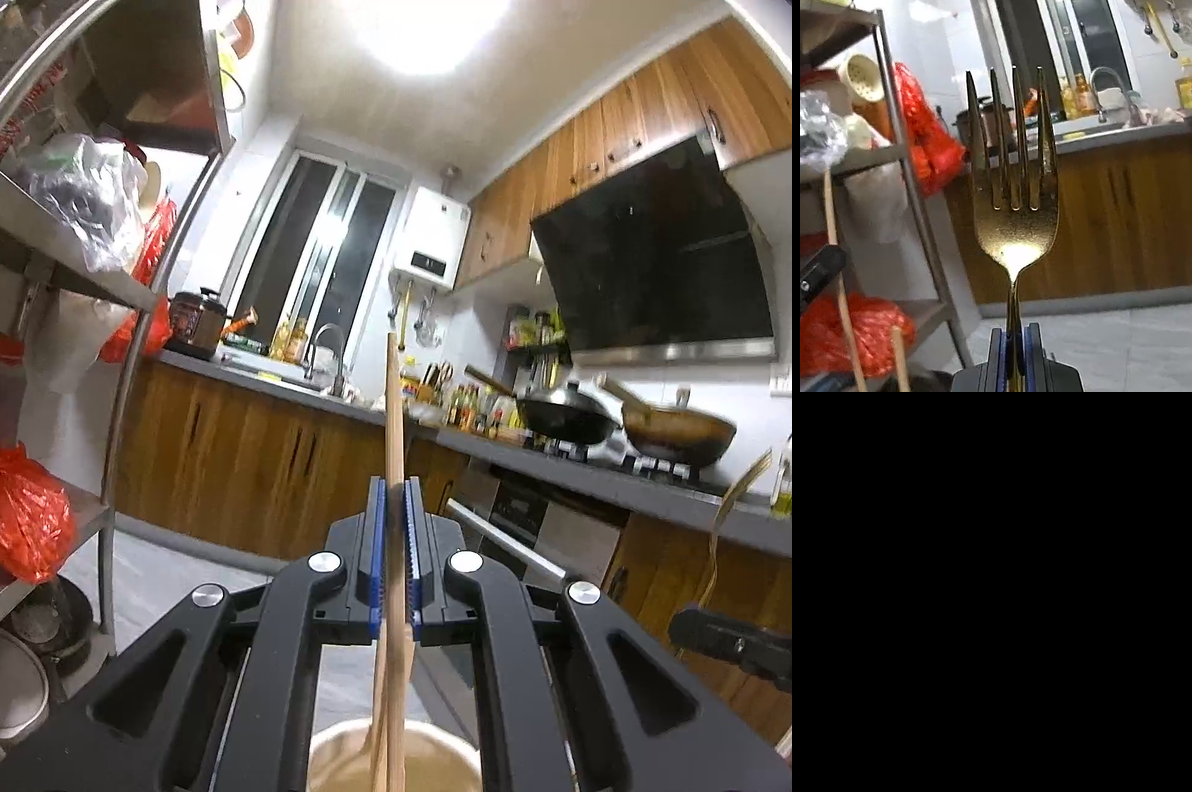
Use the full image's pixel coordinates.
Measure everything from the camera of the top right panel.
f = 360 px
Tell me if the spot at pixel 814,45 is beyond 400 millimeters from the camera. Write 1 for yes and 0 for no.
1
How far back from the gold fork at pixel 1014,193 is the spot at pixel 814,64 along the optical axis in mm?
846
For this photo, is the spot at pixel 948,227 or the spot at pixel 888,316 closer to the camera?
spot at pixel 888,316
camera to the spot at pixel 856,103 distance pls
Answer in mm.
1205
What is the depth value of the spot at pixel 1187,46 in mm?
1610
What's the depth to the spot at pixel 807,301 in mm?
173
